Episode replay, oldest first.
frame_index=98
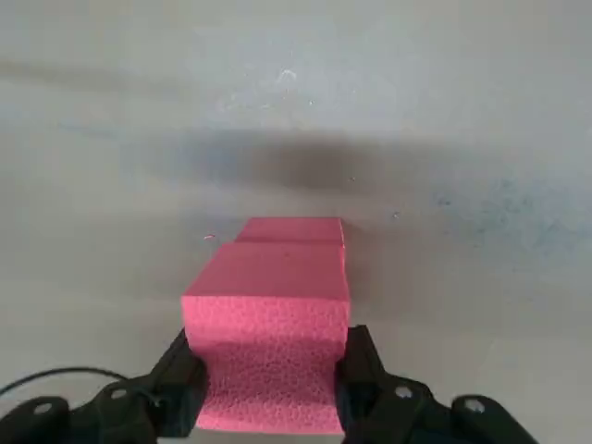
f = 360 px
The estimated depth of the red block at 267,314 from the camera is 11.9 cm.
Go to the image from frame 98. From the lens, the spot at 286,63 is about 21.8 cm away.
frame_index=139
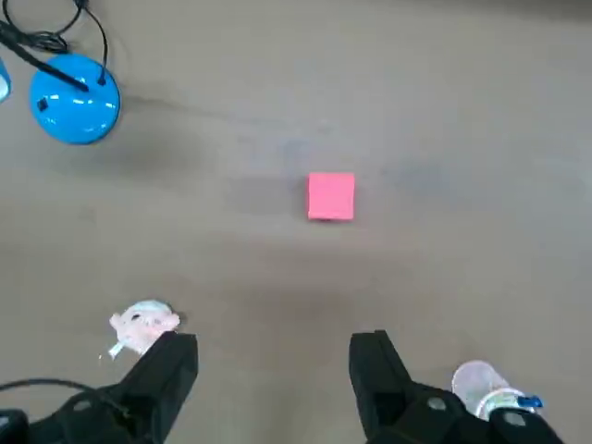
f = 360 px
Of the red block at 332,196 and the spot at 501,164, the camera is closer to the red block at 332,196.
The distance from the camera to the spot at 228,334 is 62.6 cm.
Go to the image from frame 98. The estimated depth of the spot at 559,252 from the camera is 24.1 cm.
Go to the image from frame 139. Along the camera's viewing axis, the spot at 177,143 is 58.9 cm out.
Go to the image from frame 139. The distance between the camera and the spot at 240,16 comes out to 56.7 cm.
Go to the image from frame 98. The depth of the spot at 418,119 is 22.3 cm.
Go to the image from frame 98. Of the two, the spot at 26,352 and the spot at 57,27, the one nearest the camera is the spot at 57,27.
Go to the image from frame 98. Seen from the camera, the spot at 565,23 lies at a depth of 20.4 cm.
